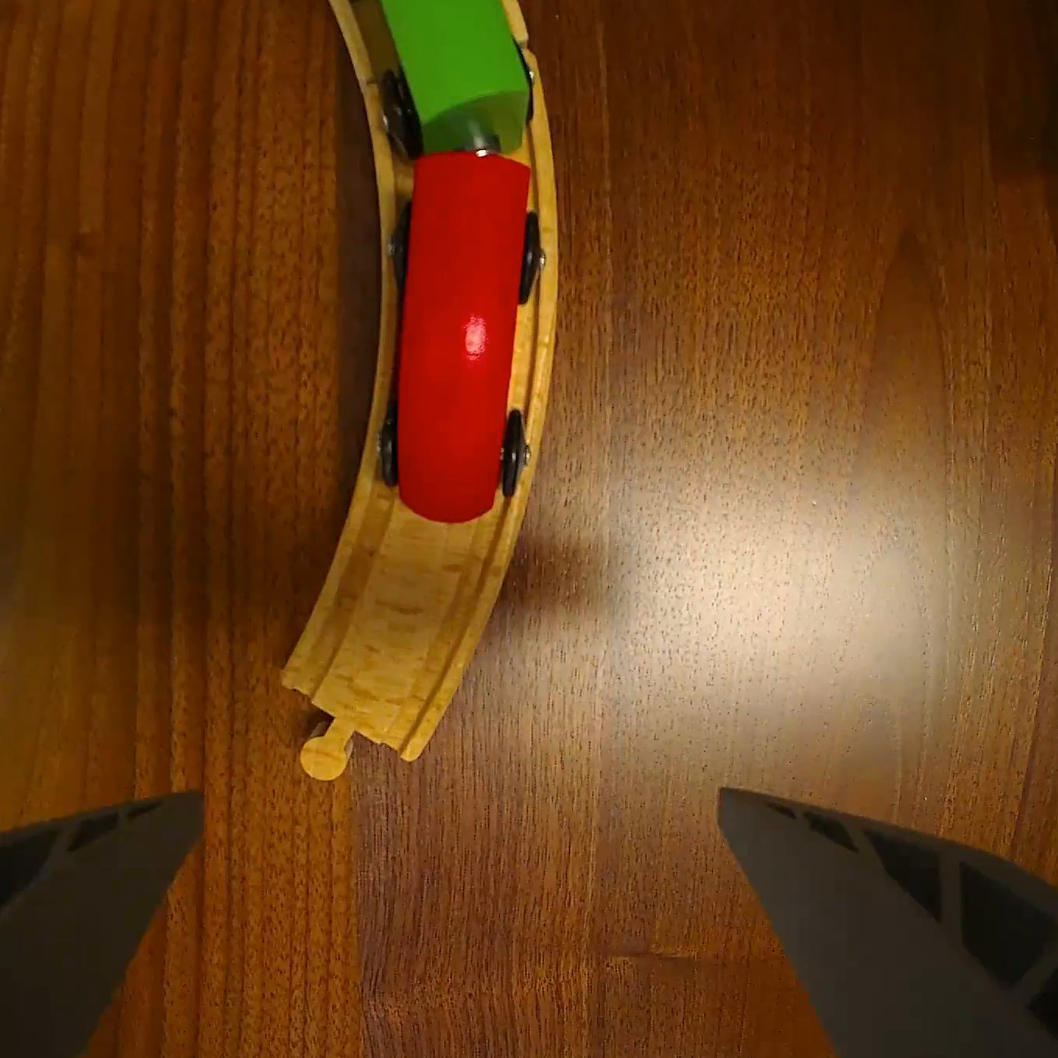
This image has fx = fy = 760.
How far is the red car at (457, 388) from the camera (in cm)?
14.8
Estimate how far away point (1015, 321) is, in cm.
17.6
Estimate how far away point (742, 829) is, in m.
0.103
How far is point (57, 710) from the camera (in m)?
0.201
